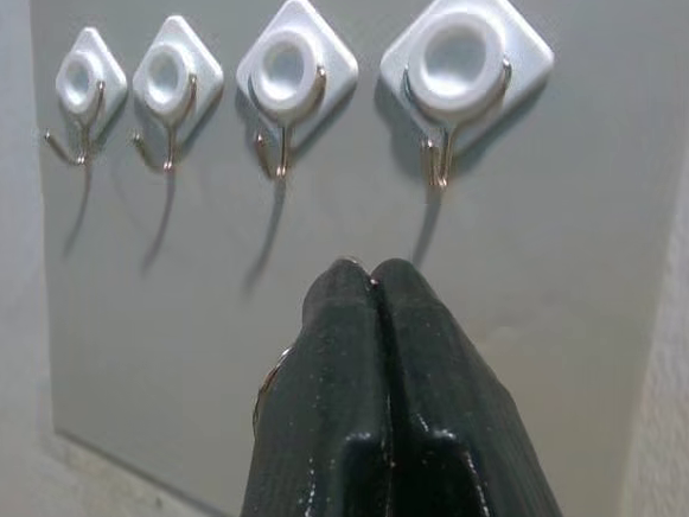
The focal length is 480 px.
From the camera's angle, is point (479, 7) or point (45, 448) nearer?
point (479, 7)

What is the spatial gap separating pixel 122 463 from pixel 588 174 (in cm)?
26.6

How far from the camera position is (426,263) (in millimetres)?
165

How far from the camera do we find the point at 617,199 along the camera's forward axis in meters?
0.137

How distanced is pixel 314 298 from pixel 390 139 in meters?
0.099

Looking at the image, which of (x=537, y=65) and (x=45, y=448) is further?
(x=45, y=448)

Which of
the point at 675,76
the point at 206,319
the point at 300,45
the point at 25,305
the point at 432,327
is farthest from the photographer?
the point at 25,305

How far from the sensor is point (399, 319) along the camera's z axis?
0.073 metres

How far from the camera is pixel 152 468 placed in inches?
9.82

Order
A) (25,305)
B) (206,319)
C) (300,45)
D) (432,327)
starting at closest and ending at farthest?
(432,327), (300,45), (206,319), (25,305)

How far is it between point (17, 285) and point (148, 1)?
19.6cm

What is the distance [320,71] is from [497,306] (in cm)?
9.9

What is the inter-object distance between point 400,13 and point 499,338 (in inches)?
4.31

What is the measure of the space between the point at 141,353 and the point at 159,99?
0.126 metres

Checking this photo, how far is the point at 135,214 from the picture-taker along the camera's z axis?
232 millimetres

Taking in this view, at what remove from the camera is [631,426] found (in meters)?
0.144

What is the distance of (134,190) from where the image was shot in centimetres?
23.1

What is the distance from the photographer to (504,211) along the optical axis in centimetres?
15.1

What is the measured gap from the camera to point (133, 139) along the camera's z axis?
227 millimetres

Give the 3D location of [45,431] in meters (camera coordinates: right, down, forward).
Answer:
(-0.187, 0.108, 0.296)

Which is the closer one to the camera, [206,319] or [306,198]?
[306,198]

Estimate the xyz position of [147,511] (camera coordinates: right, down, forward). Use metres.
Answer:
(-0.106, 0.136, 0.256)

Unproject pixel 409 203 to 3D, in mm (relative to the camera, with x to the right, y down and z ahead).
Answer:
(22, -19, 166)
